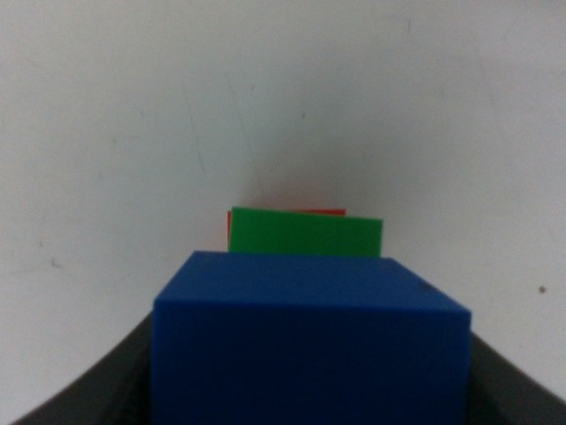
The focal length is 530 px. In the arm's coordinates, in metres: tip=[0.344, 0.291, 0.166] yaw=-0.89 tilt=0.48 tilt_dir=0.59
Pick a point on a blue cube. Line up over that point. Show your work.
Blue cube: at (310, 344)
Going straight down, the gripper lands at: (288, 359)
Gap right in the picture ~ 0.001 m
Gap up in the picture ~ 0.007 m
Picture right, in the arm's axes = (cos(yaw), sin(yaw)) = (cos(-0.89), sin(-0.89)) = (0.629, -0.777)
Picture up, in the arm's axes = (-sin(yaw), cos(yaw)) = (0.777, 0.629)
Move = gap right * picture right + gap up * picture up = 0.001 * (0.629, -0.777) + 0.007 * (0.777, 0.629) = (0.006, 0.004) m
Goal = tip + move = (0.344, 0.291) + (0.006, 0.004) = (0.350, 0.295) m
Length of the move = sqrt(0.006**2 + 0.004**2) = 0.007 m
Already lined up (within 0.02 m)? 0.007 < 0.02, so yes
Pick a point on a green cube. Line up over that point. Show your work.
Green cube: at (304, 231)
Going straight down, the gripper lands at: (288, 359)
Gap right in the picture ~ 0.011 m
Gap up in the picture ~ 0.034 m
Picture right, in the arm's axes = (cos(yaw), sin(yaw)) = (cos(-0.89), sin(-0.89)) = (0.629, -0.777)
Picture up, in the arm's axes = (-sin(yaw), cos(yaw)) = (0.777, 0.629)
Move = gap right * picture right + gap up * picture up = 0.011 * (0.629, -0.777) + 0.034 * (0.777, 0.629) = (0.033, 0.013) m
Goal = tip + move = (0.344, 0.291) + (0.033, 0.013) = (0.377, 0.304) m
Length of the move = sqrt(0.033**2 + 0.013**2) = 0.035 m
Already lined up (within 0.02 m)? 0.035 >= 0.02, so no
